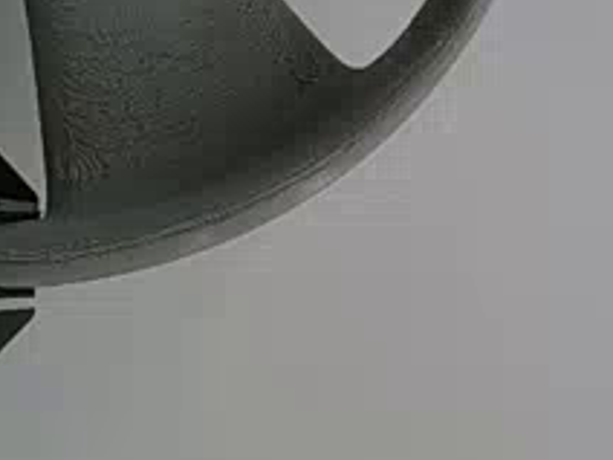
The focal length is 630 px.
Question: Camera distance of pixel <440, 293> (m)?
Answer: Around 0.293 meters

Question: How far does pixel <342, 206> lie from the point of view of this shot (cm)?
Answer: Around 28.3 centimeters

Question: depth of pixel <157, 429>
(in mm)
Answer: Around 263 millimeters

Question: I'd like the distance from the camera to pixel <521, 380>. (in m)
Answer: Around 0.303 meters

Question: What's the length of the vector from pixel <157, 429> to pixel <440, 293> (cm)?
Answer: Around 14.2 centimeters

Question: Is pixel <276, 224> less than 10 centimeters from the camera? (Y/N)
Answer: N

